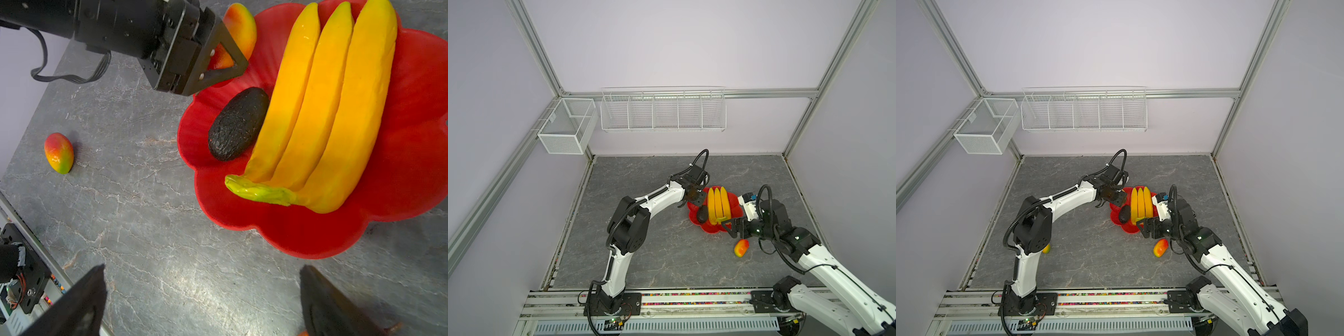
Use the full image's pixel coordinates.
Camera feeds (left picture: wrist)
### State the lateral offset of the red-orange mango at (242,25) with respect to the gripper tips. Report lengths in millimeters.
The side offset from the fingertips to the red-orange mango at (242,25) works out to 45 mm right.

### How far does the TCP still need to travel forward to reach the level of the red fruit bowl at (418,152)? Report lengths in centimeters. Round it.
The forward distance from the fingertips along the gripper's pointing direction to the red fruit bowl at (418,152) is 9 cm.

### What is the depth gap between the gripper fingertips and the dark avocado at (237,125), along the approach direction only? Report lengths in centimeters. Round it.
Moving straight along its axis, the tool tip reaches the level of the dark avocado at (237,125) after 17 cm.

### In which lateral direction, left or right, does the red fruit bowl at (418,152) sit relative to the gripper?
Relative to the end effector, the red fruit bowl at (418,152) falls on the right.

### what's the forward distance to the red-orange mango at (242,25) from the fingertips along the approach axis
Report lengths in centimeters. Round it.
In the gripper's forward direction, the gap from the tips to the red-orange mango at (242,25) measures 20 cm.

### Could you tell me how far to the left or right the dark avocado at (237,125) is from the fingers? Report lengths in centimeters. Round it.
Relative to the jaws, the side-to-side position of the dark avocado at (237,125) is 4 cm right.

